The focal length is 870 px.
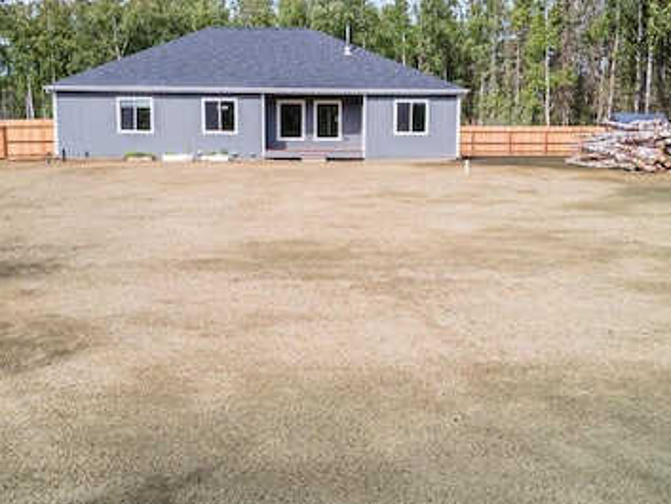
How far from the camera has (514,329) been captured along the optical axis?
10.6 metres

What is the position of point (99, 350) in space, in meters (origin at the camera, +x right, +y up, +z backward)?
(-2.63, -1.10, -9.68)

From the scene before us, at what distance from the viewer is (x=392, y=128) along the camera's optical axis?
39562 mm

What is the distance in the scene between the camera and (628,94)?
2548 inches

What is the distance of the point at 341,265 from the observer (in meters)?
14.4

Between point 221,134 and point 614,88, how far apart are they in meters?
38.0

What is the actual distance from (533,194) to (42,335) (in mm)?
17093

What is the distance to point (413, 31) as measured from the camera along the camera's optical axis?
235ft

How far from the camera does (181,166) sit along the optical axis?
34.2m

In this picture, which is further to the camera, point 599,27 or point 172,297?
point 599,27

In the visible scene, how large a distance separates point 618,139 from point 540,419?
2789 cm

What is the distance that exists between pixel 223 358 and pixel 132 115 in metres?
30.9

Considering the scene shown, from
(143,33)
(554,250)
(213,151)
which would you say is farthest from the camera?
(143,33)

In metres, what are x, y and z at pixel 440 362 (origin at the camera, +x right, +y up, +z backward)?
(1.12, -1.18, -9.32)

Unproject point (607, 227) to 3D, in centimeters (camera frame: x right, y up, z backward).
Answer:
(578, 52, -1854)

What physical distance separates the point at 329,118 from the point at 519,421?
109 ft

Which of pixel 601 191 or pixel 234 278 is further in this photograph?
pixel 601 191

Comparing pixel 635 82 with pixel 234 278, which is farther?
pixel 635 82

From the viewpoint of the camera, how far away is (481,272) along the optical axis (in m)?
13.8

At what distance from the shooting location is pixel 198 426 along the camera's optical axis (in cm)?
749

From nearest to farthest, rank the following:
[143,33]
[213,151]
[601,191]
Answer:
[601,191]
[213,151]
[143,33]

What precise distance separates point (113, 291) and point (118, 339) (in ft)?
8.26

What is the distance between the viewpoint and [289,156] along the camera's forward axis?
39.2 metres
